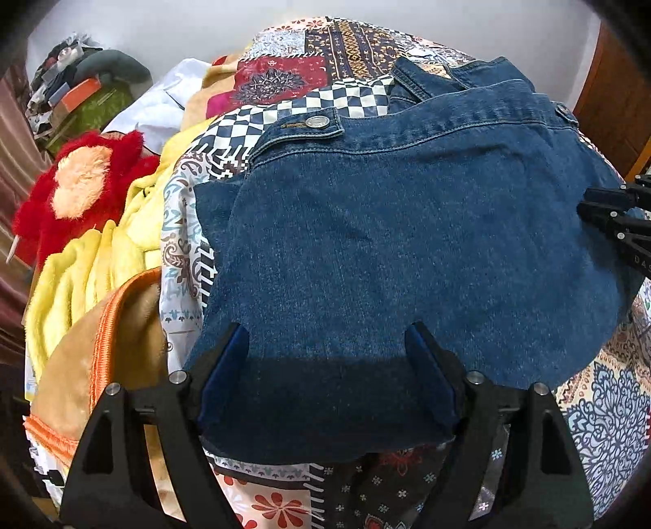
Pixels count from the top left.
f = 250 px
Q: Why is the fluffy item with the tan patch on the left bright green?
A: It isn't green; the fluffy item with the tan patch is red.
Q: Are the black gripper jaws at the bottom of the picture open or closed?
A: The gripper's jaws are open, with a wide gap between them.
Q: Find the depth of the blue denim garment at x=407, y=224. Round it.
A: 5 inches.
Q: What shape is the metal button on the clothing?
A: Round, like a small disc.
